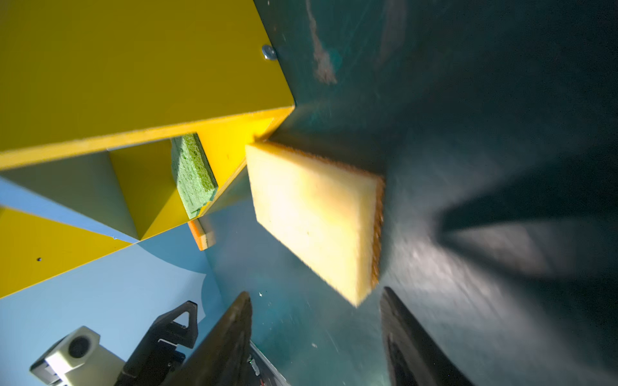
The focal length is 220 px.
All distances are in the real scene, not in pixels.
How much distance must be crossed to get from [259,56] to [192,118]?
5.8 cm

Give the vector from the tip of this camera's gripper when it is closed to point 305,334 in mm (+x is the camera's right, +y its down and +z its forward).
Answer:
(-5, 119, 156)

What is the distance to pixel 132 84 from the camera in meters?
0.095

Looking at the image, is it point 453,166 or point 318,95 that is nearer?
point 453,166

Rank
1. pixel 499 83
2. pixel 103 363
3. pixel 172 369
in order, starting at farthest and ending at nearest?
pixel 172 369
pixel 103 363
pixel 499 83

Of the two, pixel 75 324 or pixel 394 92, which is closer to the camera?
pixel 394 92

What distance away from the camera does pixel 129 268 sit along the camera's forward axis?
0.691 metres

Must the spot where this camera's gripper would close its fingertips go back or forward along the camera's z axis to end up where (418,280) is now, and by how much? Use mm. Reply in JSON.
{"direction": "forward", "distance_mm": 19}

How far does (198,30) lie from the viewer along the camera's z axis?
116mm

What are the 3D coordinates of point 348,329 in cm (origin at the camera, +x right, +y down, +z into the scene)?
(3.1, 11.7, 17.8)

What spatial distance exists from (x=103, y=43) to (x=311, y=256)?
0.471 ft

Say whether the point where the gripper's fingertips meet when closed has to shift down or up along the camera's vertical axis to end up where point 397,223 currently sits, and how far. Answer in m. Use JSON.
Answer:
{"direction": "up", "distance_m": 0.028}

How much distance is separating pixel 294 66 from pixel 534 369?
17.4 centimetres

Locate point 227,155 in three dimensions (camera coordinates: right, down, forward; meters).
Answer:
(-0.095, -0.023, 0.244)

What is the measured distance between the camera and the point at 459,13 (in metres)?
0.071

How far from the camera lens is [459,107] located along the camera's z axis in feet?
0.258

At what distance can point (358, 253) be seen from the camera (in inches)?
4.38

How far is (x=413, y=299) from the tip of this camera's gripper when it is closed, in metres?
0.063

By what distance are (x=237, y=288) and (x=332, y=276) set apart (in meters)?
0.438

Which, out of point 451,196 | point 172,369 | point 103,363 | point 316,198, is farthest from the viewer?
point 172,369

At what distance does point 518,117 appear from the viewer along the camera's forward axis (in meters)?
0.068

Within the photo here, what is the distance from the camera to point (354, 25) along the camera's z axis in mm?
99

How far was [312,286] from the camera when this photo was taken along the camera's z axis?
8.08 inches

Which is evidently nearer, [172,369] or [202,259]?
[172,369]

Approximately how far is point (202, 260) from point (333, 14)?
871 mm

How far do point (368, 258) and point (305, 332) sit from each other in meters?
0.188

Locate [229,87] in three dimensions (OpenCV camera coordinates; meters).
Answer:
(-0.045, -0.046, 0.119)
